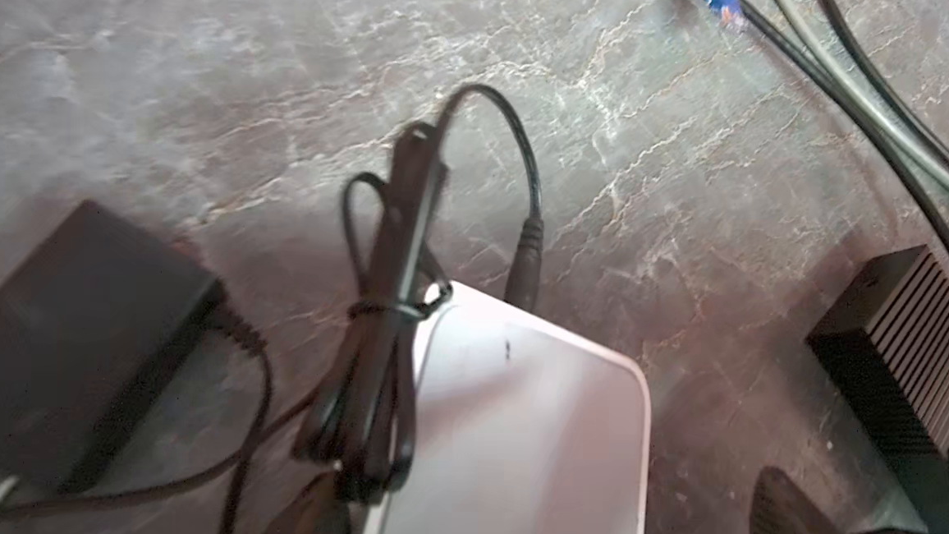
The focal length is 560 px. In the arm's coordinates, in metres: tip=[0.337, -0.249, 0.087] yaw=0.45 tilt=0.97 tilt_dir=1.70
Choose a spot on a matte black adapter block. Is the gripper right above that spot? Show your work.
Matte black adapter block: at (39, 386)
Going straight down, the gripper lands at: (432, 489)
Gap right in the image ≈ -0.090 m
Gap up in the image ≈ 0.021 m
Image right, in the arm's axes = (cos(yaw), sin(yaw)) = (cos(0.45), sin(0.45)) = (0.900, 0.435)
Image up, in the arm's axes = (-sin(yaw), cos(yaw)) = (-0.435, 0.900)
Move = gap right · image right + gap up · image up = -0.090 · (0.900, 0.435) + 0.021 · (-0.435, 0.900) = (-0.090, -0.020) m
Target = tip + move = (0.337, -0.249) + (-0.090, -0.020) = (0.247, -0.269) m
Distance to move = √((-0.090)² + (-0.020)²) = 0.092 m
Lined up (within 0.02 m)? 0.092 ≥ 0.02, so no
